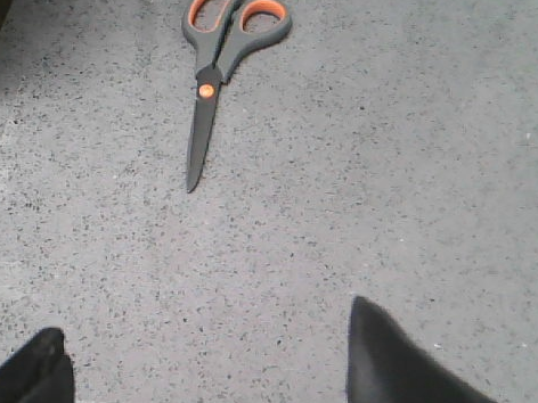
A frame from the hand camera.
(1) How far forward, along the gripper's axis, is the scissors located at column 220, row 48 from the tips of the jaws?
Solution: 32.5cm
(2) How far must I translate sideways so my jaws align with the scissors located at column 220, row 48?
Solution: right 0.7cm
